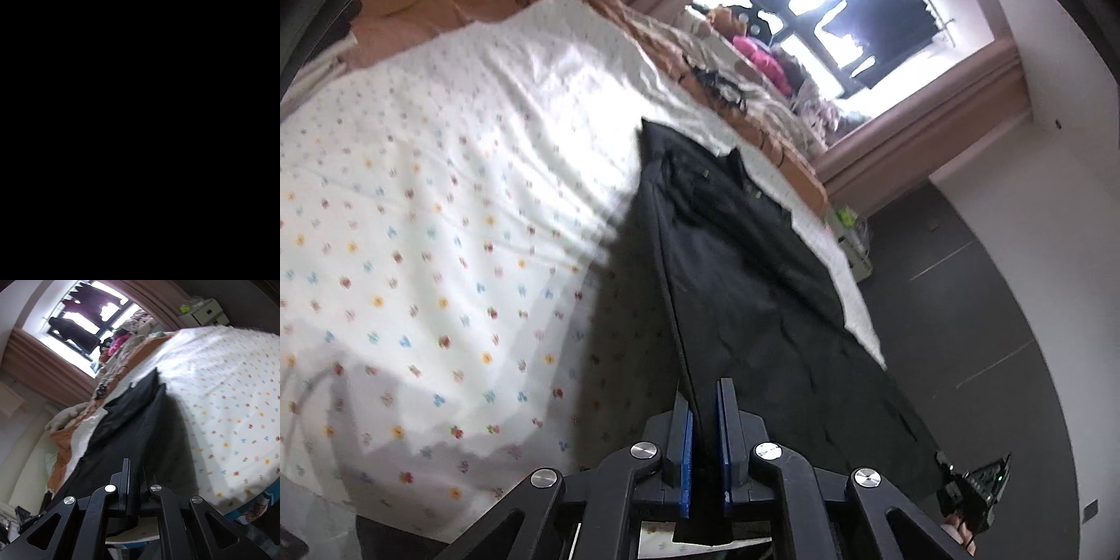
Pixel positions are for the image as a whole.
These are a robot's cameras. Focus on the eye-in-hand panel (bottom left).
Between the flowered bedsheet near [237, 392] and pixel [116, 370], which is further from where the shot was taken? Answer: Pixel [116, 370]
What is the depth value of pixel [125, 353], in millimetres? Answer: About 1180 millimetres
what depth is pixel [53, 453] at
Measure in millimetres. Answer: About 1327 millimetres
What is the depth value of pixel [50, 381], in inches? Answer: About 64.5 inches
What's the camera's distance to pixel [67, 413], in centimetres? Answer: About 141.1 centimetres
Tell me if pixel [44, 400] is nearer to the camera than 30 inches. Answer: No
